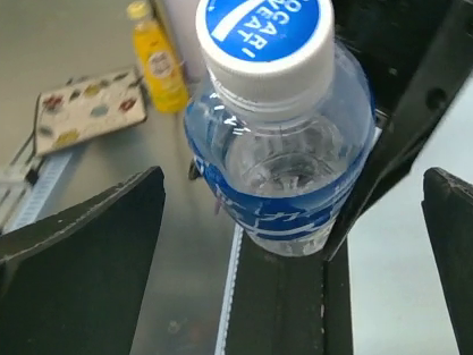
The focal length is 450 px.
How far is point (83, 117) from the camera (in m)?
0.880
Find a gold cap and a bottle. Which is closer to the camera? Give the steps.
Gold cap: pixel (138, 9), depth ≈ 75.8 cm
Bottle: pixel (280, 123), depth ≈ 10.9 cm
Compare the depths: 10.9 < 75.8
Closer: bottle
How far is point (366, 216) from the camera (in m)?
0.648
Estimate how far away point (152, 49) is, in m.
0.789
